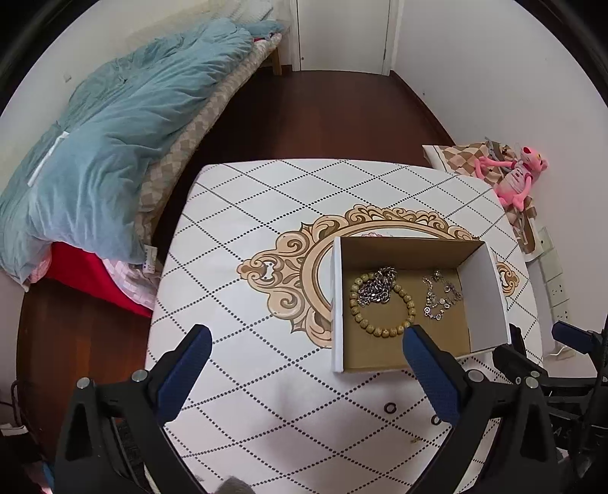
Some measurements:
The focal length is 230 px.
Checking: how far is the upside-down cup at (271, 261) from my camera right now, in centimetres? No upside-down cup in view, so I can't say.
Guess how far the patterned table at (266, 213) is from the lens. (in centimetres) 31.9 cm
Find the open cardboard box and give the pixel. (483, 300)
